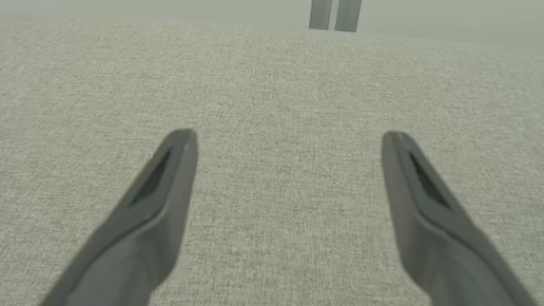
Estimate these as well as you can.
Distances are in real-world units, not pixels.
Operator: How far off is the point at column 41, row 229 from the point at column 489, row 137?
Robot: 27.5 centimetres
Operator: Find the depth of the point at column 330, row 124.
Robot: 31.1 centimetres
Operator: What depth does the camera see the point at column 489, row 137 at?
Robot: 30.8 centimetres
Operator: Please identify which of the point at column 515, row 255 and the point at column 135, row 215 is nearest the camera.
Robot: the point at column 135, row 215
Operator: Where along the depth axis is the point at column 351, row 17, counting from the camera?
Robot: 74.9 centimetres
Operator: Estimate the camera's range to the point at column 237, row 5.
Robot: 73.1 centimetres
